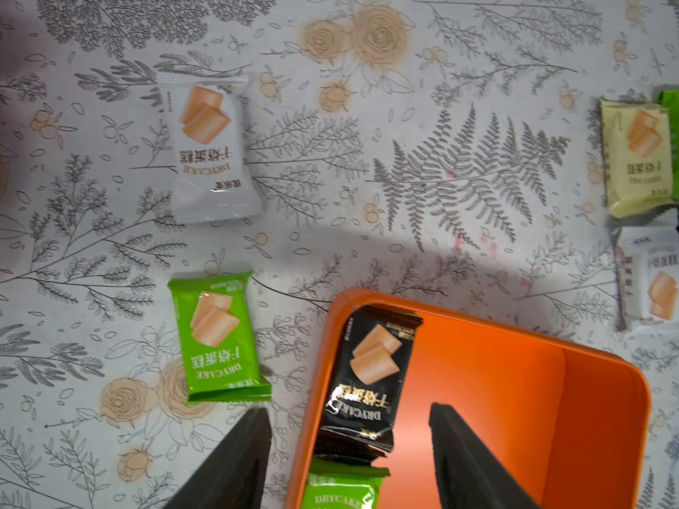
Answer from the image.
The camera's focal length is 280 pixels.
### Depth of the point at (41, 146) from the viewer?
Roughly 0.184 m.

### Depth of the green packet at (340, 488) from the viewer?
Roughly 0.164 m.

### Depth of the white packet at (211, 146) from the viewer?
Roughly 0.180 m.

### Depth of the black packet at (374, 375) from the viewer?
Roughly 0.168 m.

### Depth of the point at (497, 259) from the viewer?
Roughly 0.211 m.

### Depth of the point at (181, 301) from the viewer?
Roughly 0.177 m.

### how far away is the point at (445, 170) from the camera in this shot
Roughly 0.208 m.

